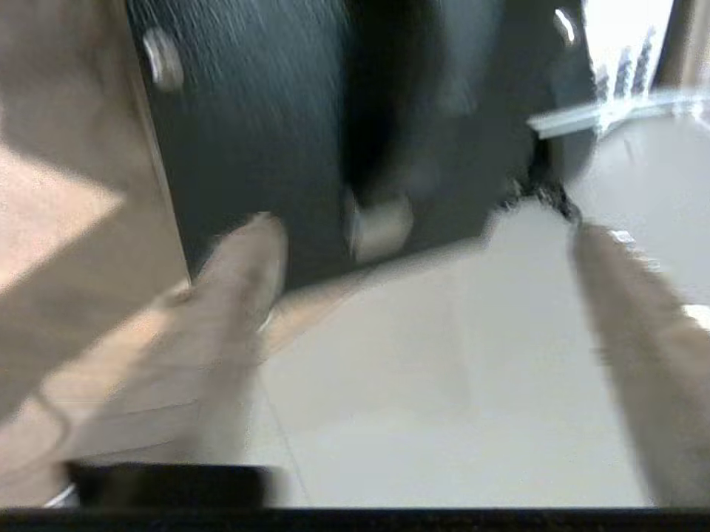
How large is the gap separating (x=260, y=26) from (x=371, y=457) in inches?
16.47

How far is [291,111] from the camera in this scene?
16.9cm

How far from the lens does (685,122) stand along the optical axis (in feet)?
1.469

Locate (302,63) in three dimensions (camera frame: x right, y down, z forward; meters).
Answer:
(-0.017, -0.066, 0.157)

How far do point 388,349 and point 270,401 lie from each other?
155 millimetres

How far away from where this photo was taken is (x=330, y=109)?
0.173 metres

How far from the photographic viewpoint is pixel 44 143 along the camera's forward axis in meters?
0.286

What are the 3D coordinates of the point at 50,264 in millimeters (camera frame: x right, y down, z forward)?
(-209, -1, 341)

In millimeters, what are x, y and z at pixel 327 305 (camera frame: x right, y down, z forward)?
(-31, 46, 553)

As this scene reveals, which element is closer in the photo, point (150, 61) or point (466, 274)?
point (150, 61)

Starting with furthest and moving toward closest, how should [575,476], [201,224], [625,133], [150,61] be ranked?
[625,133] → [575,476] → [201,224] → [150,61]

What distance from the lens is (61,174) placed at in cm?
30.2

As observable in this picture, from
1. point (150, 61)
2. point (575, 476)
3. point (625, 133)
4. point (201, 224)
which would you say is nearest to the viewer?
point (150, 61)

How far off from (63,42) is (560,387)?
43.0cm

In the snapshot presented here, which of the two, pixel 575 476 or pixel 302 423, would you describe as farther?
pixel 302 423

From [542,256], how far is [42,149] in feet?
1.362

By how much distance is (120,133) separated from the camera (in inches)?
11.88

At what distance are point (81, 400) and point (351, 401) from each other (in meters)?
0.256

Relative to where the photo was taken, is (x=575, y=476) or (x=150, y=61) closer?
(x=150, y=61)

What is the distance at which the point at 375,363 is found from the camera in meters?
0.508

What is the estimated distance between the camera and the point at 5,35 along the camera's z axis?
24.3 centimetres

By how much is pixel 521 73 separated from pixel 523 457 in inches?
13.49

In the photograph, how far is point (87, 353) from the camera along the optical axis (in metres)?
0.420
